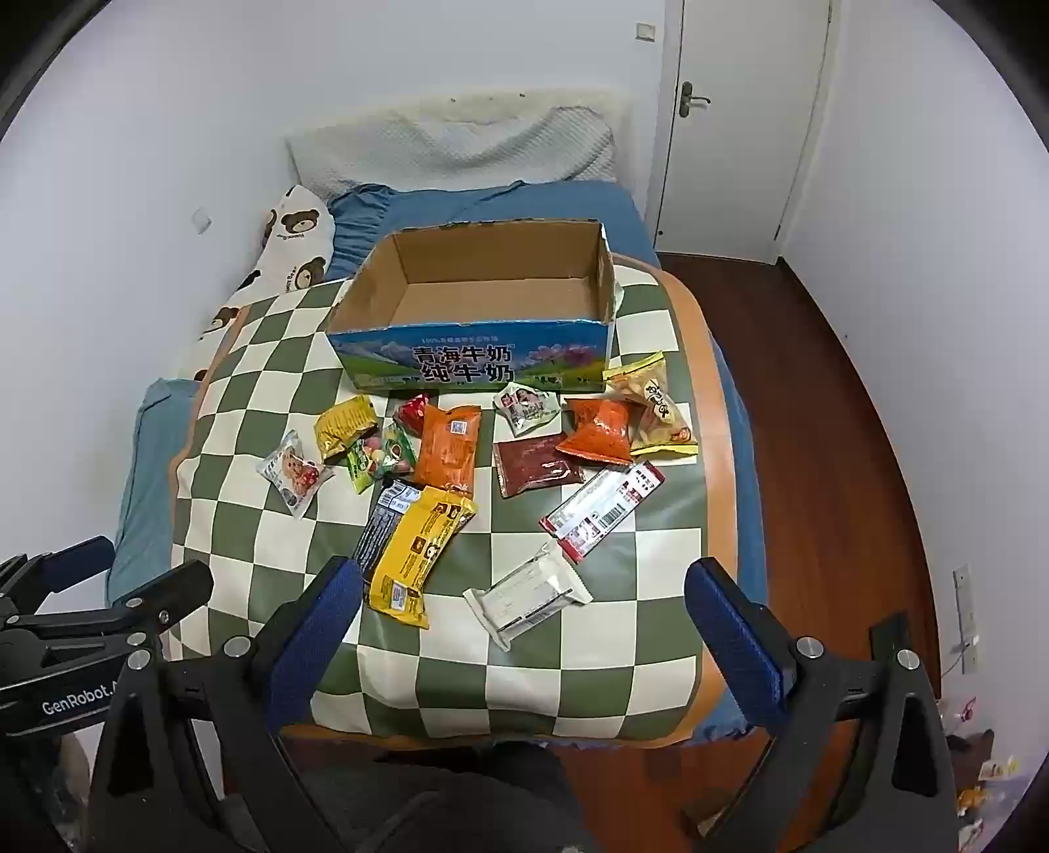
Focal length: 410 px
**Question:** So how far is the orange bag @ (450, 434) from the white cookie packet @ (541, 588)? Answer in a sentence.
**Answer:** A string stretched from the orange bag @ (450, 434) to the white cookie packet @ (541, 588) would measure 19.8 centimeters.

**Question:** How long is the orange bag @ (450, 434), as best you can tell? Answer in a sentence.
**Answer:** The maximum extent of the orange bag @ (450, 434) is roughly 9.3 centimeters.

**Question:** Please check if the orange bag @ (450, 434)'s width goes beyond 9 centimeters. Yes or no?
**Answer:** No.

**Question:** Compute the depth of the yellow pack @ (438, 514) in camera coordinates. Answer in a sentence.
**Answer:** From the lens, the yellow pack @ (438, 514) is about 42.9 centimeters away.

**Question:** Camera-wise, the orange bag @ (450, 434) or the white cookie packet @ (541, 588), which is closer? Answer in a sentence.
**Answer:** Of the orange bag @ (450, 434) and the white cookie packet @ (541, 588), the shallower in depth is the white cookie packet.

